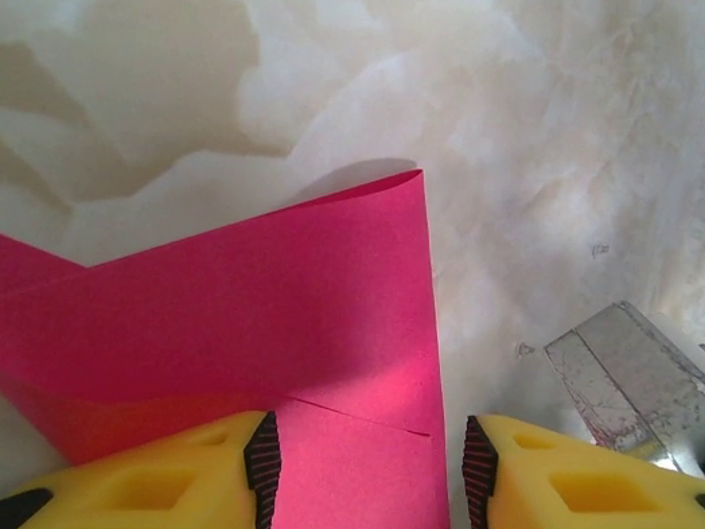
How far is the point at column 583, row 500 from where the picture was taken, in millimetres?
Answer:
Approximately 73 millimeters.
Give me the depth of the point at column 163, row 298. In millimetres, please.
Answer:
Approximately 79 millimeters.
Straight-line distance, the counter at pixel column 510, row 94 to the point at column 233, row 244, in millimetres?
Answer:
Approximately 83 millimeters.
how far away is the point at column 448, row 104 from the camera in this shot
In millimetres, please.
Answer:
Approximately 114 millimeters.
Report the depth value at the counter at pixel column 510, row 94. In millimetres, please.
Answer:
Approximately 129 millimeters.
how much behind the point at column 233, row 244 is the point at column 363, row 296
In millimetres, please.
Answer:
Approximately 20 millimeters.
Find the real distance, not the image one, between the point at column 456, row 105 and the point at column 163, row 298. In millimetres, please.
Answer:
Approximately 74 millimeters.
